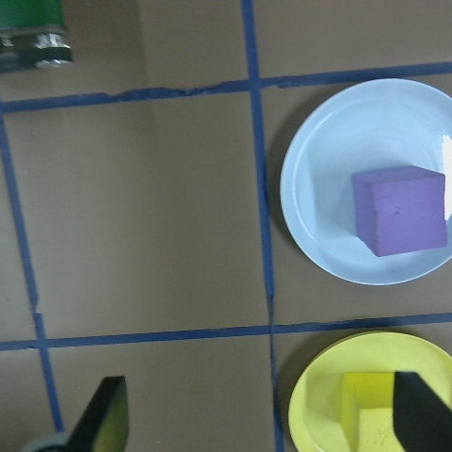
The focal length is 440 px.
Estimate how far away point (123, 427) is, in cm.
14.1
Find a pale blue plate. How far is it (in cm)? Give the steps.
Location: (390, 122)
Opposite edges: (385, 79), (385, 283)
Span in the image = 283 - 79 = 204 px
True span ≈ 19.4 cm
Distance from the camera = focal length · true span / span in the image = 440 · 19.4 / 204 = 41.8 cm
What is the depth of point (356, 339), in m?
0.449
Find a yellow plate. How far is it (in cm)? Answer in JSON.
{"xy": [340, 404], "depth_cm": 46.7}
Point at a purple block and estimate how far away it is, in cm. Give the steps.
Location: (398, 201)
Opposite edges: (355, 215), (444, 205)
Span in the image = √((444 - 355)² + (215 - 205)²) = 90 px
True span ≈ 7.7 cm
Distance from the camera = focal length · true span / span in the image = 440 · 7.7 / 90 = 37.6 cm
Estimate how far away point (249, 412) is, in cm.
48.0
